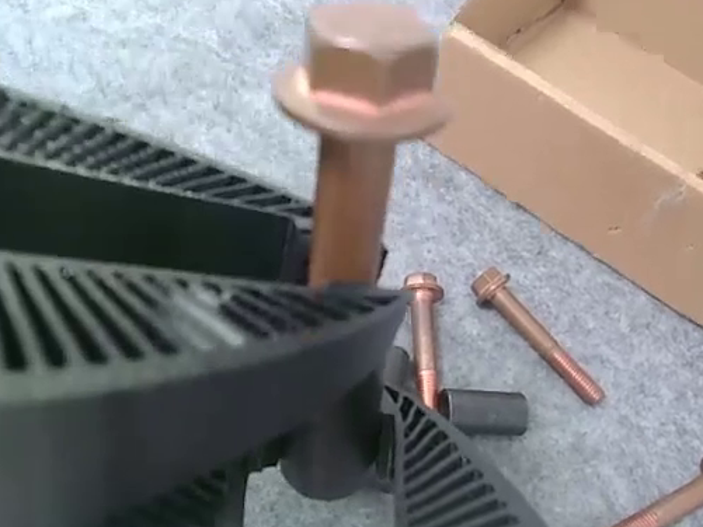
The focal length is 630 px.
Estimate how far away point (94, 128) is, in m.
0.093
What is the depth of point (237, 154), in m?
0.324
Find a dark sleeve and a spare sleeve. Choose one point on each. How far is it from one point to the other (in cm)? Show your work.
Dark sleeve: at (323, 481), depth: about 11.9 cm
Spare sleeve: at (483, 409), depth: about 25.6 cm
Difference across the image: about 5.8 cm
Depth difference = 25.6 - 11.9 = 13.7 cm
Total distance = sqrt(difference across the image^2 + depth difference^2) = sqrt(5.8^2 + 13.7^2) = 14.9 cm
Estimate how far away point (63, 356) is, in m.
0.059
